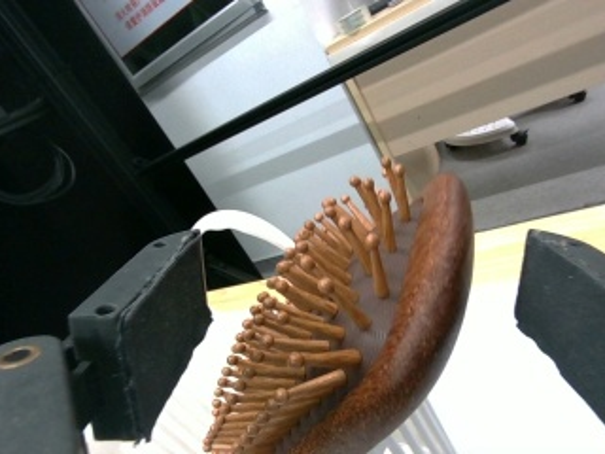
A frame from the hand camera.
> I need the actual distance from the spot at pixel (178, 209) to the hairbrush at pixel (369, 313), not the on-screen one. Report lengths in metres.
1.48 m
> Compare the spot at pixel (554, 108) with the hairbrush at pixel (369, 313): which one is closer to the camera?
the hairbrush at pixel (369, 313)
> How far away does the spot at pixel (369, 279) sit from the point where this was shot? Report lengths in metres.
0.09 m
